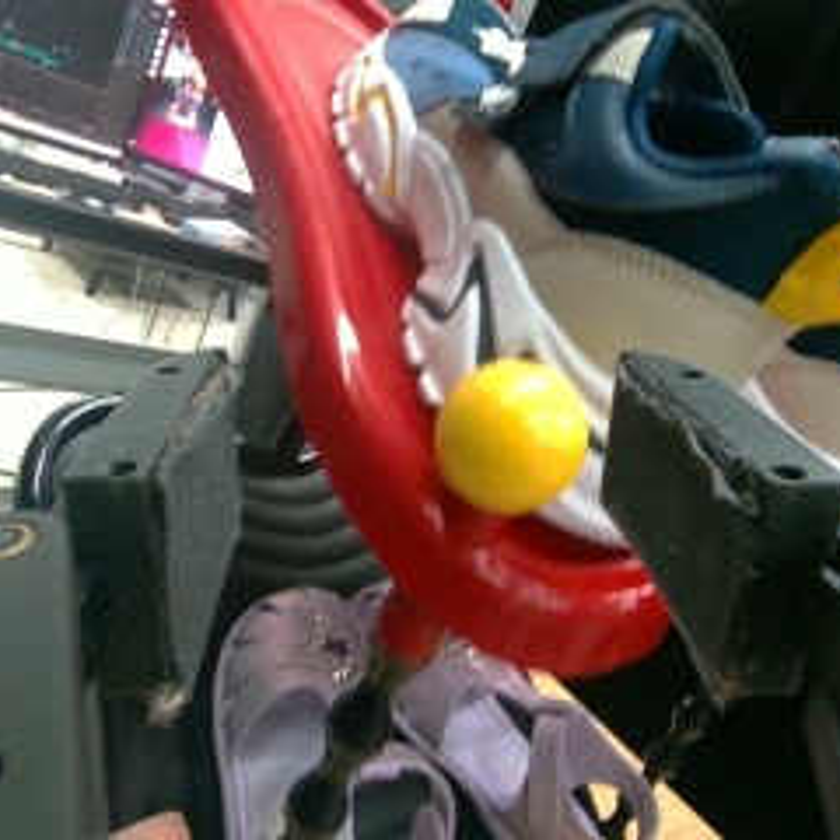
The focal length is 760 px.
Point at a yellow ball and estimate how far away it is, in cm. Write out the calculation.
Position in the image: (512, 432)
Endpoints: (454, 492), (565, 381)
Span in the image = √((565 - 454)² + (492 - 381)²) = 157 px
Physical span ≈ 3.3 cm
Depth = focal length · physical span / span in the image = 760 · 3.3 / 157 = 16.0 cm
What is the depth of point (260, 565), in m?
0.388
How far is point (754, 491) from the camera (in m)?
0.077
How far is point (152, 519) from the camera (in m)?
0.077
